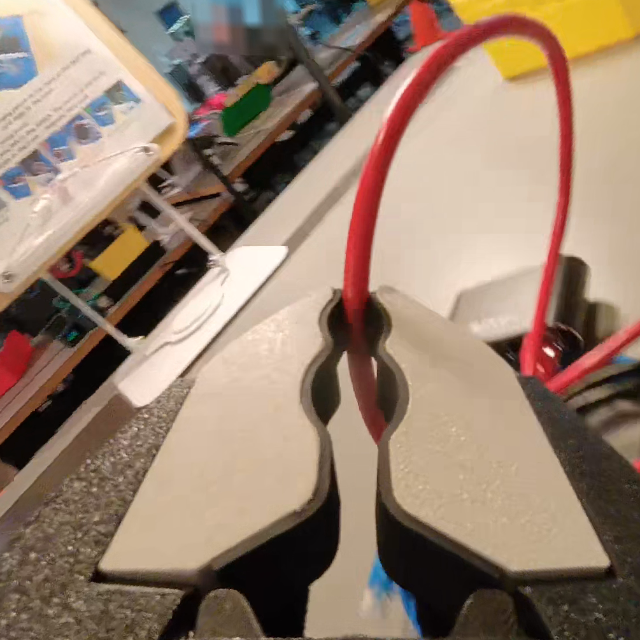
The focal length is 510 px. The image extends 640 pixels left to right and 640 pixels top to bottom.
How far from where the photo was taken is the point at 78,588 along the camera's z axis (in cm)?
6.3

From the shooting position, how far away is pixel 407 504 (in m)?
0.07

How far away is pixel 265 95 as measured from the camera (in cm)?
234.9

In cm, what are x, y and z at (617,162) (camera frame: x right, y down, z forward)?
(19.2, -10.0, 31.4)

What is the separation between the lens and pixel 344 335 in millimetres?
123

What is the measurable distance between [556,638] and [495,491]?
2.0 centimetres

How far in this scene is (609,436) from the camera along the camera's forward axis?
196 millimetres

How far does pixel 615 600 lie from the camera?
2.24 inches

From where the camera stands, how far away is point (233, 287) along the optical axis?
1.943ft

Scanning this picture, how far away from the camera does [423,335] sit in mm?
104

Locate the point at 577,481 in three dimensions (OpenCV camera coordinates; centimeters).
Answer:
(3.8, 2.4, 7.2)

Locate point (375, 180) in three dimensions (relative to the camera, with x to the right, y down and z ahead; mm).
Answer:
(13, -31, 114)

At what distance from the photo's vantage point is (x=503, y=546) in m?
0.06
